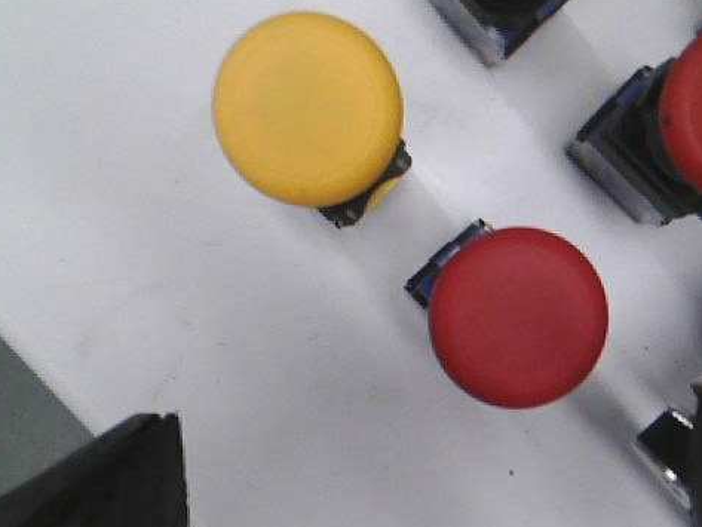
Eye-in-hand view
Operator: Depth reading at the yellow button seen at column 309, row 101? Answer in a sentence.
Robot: It's 14.5 cm away.
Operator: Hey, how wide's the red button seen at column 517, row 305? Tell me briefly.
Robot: The red button seen at column 517, row 305: about 3.7 cm.
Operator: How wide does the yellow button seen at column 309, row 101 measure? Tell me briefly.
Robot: 3.7 cm wide.
